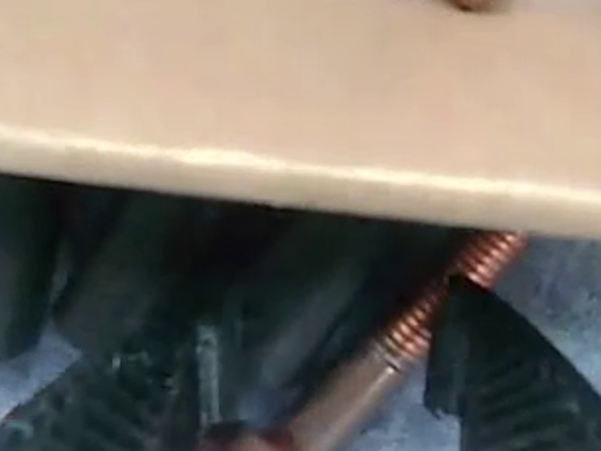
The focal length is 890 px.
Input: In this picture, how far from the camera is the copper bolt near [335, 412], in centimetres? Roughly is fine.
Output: ~13 cm
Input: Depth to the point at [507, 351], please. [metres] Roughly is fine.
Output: ~0.11 m
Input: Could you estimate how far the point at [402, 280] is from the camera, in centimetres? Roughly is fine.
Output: ~14 cm
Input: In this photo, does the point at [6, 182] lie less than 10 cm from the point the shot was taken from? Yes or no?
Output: no
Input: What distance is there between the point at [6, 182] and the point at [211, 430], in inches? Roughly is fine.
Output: ~2 in
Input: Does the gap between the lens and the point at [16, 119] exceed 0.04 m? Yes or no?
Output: yes
